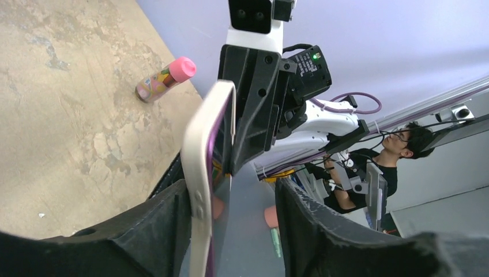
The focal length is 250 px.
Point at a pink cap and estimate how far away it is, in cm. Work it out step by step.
Pixel: (182, 66)
Opposite edges: (172, 75), (193, 62)
Size in pixels = √((193 - 172)² + (75 - 62)²) = 25 px
Actual size ≈ 4.7 cm
Depth = focal length × actual size / size in pixels = 250 × 4.7 / 25 = 47.0 cm
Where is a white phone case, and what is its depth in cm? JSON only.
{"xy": [204, 119], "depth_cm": 11.8}
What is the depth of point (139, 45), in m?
0.575
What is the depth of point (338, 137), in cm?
55.8
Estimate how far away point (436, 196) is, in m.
3.141
